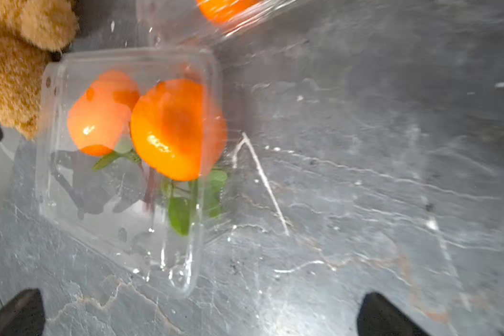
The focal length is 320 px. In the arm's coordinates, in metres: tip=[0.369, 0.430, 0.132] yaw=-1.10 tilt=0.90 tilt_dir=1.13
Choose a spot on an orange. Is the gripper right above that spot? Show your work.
Orange: at (178, 127)
Going straight down, the gripper lands at: (330, 253)
Gap right in the picture ≈ -0.064 m
Gap up in the picture ≈ 0.066 m
Picture right, in the arm's axes = (cos(yaw), sin(yaw)) = (cos(-1.10), sin(-1.10)) = (0.454, -0.891)
Picture up, in the arm's axes = (-sin(yaw), cos(yaw)) = (0.891, 0.454)
Move = gap right × picture right + gap up × picture up = -0.064 × (0.454, -0.891) + 0.066 × (0.891, 0.454) = (0.030, 0.087) m
Target = tip + move = (0.369, 0.430) + (0.030, 0.087) = (0.399, 0.517) m
Distance to move = √(0.030² + 0.087²) = 0.092 m
Lined up (within 0.02 m)? 0.092 ≥ 0.02, so no
